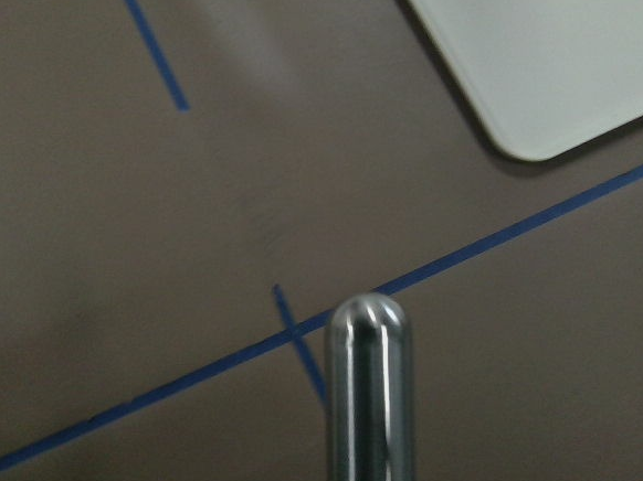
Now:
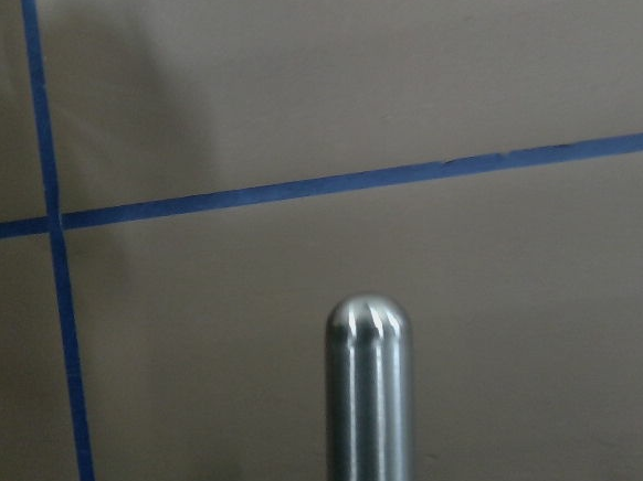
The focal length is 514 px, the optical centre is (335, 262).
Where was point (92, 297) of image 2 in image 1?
out of view
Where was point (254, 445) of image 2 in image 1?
out of view
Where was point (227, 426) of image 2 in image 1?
out of view
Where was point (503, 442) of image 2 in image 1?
out of view
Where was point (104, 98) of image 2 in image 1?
out of view
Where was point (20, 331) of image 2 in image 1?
out of view
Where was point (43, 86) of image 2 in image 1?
out of view
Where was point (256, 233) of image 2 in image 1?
out of view
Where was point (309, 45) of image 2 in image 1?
out of view
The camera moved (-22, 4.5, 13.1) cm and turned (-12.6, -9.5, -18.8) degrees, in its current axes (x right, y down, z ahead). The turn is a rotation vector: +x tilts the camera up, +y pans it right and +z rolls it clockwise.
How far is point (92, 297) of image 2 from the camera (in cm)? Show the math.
Match in image 1: out of view, so can't triangulate
Depth: about 31.1 cm
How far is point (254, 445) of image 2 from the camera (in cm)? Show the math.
Match in image 1: out of view, so can't triangulate
Depth: about 29.8 cm
